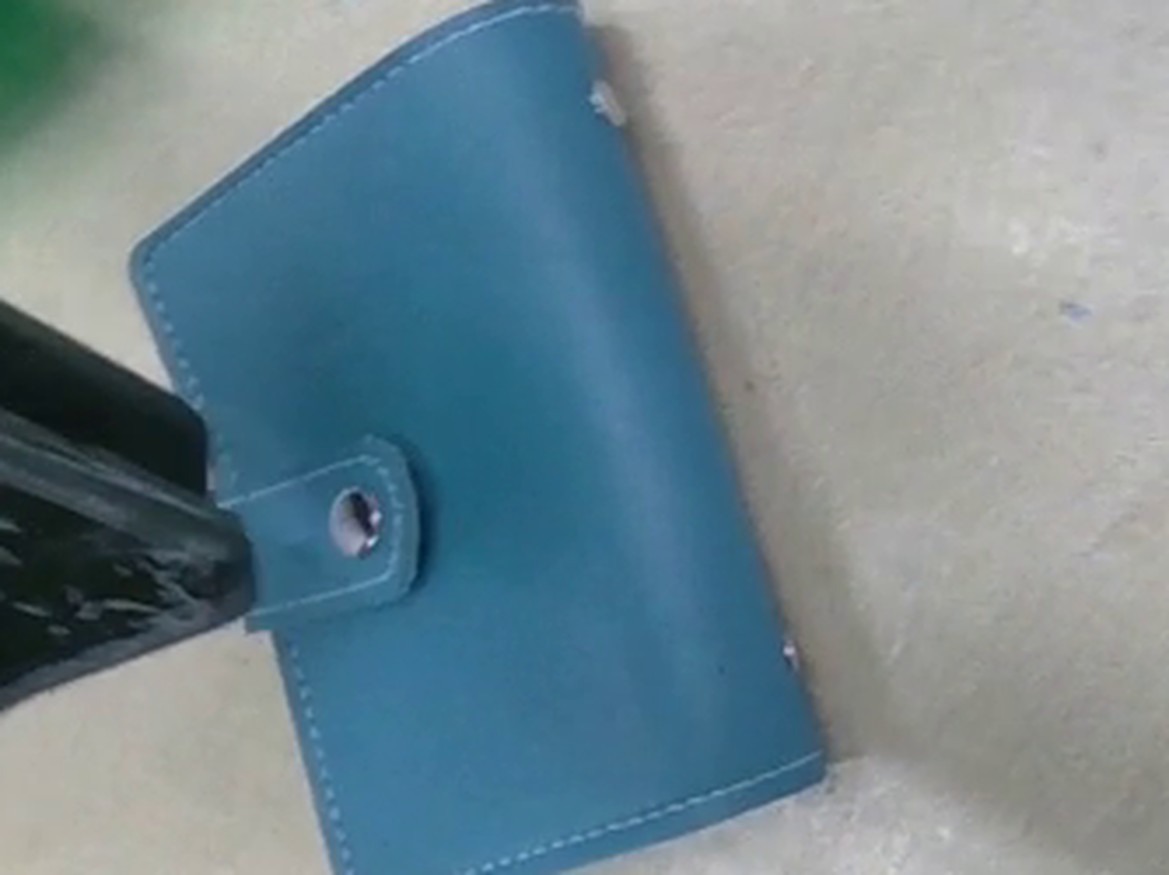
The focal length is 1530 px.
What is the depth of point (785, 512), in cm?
19.5
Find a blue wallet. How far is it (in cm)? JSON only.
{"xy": [428, 351], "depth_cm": 19.6}
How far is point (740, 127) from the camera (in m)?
0.190
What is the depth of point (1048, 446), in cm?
17.6
